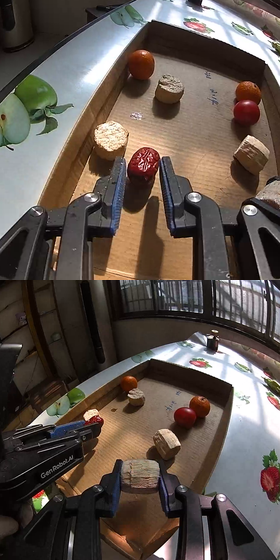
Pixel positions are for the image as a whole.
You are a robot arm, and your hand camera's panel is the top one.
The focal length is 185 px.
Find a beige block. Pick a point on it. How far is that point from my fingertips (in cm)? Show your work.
Where the fingertips would meet: at (142, 161), depth ≈ 13.1 cm
Beige block: at (111, 140), depth ≈ 13.4 cm
Forward = object depth − fingertip depth = 13.4 − 13.1 = 0.3 cm
Right of the fingertips ≈ -2.3 cm
Down from the fingertips ≈ -1.5 cm
Straight-line distance = √(forward² + right² + down²) = √(0.3² + (-2.3)² + (-1.5)²) = 2.8 cm
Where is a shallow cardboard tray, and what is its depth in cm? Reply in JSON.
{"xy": [206, 39], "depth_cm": 24.7}
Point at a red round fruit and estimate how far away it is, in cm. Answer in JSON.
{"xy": [246, 112], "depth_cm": 17.1}
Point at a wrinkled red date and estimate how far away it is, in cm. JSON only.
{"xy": [143, 166], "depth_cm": 11.7}
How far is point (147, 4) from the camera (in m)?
0.37
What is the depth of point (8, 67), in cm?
126.5
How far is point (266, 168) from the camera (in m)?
0.15
